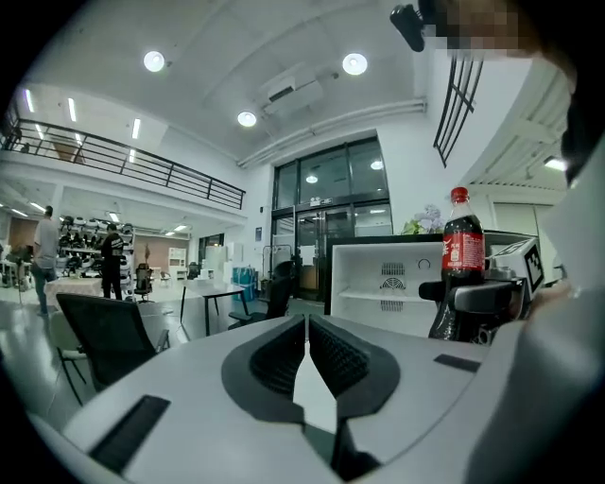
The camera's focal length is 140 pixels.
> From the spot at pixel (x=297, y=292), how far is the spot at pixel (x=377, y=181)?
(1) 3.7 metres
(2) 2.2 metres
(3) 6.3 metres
1
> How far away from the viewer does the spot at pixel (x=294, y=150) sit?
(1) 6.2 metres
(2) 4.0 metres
2
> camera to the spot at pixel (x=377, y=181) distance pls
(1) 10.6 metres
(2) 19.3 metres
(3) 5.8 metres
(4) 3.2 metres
4
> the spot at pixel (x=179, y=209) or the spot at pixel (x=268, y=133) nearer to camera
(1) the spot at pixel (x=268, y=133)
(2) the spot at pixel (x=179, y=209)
2
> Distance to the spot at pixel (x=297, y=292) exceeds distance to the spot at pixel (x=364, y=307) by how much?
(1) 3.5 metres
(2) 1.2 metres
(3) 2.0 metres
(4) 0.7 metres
1
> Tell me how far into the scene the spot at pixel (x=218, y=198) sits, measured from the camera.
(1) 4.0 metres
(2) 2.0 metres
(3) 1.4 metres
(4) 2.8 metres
1
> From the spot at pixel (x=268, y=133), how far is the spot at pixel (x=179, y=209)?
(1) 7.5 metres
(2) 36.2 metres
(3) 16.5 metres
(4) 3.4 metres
4
